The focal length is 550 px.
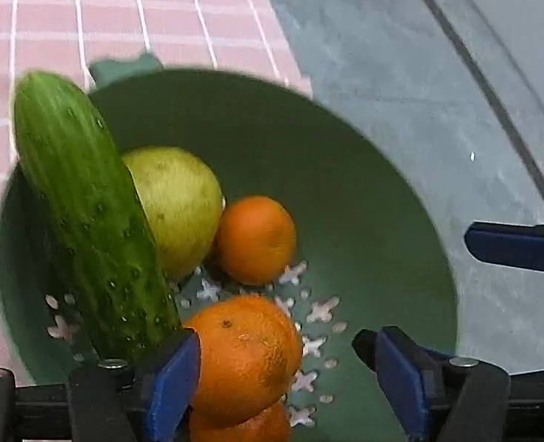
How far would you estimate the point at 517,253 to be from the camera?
0.199 metres

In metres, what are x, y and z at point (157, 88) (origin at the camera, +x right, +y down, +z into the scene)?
(-0.052, -0.060, 0.241)

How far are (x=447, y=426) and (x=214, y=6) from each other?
38.8 centimetres

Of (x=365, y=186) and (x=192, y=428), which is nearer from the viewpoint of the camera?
(x=192, y=428)

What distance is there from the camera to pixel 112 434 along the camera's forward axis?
78 mm

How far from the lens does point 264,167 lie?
0.945ft

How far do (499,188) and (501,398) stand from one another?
3.642ft

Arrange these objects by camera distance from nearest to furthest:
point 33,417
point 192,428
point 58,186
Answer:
point 33,417, point 58,186, point 192,428

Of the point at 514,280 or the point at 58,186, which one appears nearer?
the point at 58,186

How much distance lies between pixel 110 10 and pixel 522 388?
36.2cm

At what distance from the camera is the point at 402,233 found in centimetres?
26.5

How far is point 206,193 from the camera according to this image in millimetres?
242

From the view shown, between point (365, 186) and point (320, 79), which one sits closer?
point (365, 186)

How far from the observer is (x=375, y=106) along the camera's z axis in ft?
3.546

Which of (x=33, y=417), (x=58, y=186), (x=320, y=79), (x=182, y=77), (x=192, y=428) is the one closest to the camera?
(x=33, y=417)

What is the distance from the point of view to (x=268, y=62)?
1.283 feet

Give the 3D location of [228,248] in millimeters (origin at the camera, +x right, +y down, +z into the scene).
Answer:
(-21, 13, 268)

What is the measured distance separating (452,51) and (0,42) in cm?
123.5

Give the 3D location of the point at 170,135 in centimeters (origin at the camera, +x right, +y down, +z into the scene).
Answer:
(-4.9, -4.1, 25.8)

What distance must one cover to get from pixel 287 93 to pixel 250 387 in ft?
0.467

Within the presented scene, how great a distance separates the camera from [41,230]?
204mm

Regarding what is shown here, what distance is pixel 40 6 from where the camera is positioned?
0.338 metres

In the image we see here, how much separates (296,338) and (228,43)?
0.823 ft
